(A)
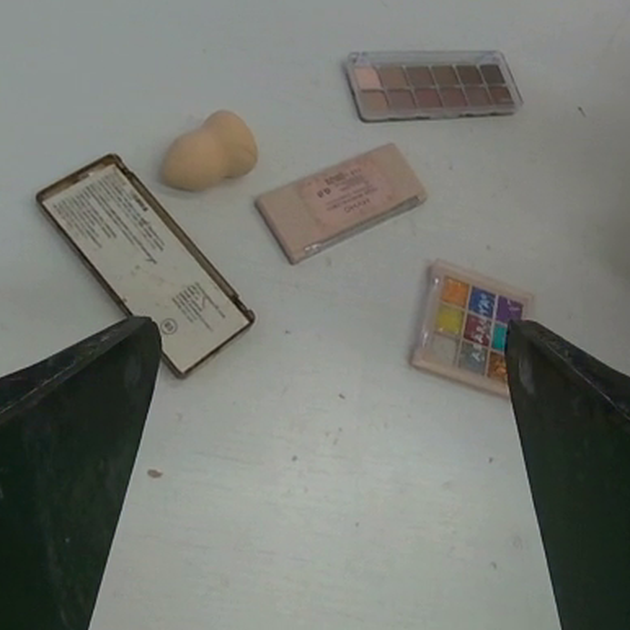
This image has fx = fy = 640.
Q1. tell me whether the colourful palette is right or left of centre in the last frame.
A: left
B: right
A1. B

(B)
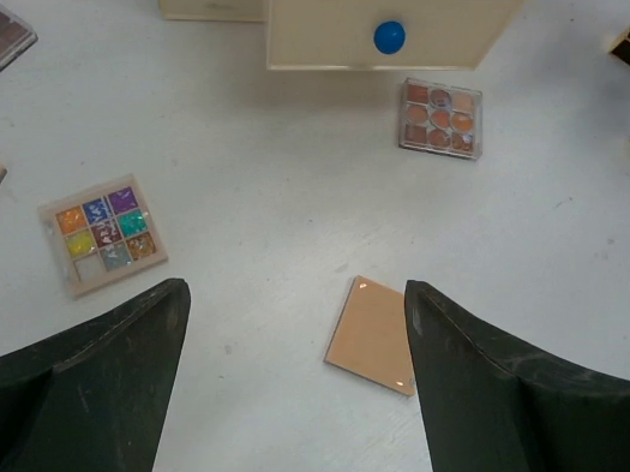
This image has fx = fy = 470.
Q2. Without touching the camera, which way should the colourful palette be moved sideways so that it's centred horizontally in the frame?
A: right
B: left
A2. A

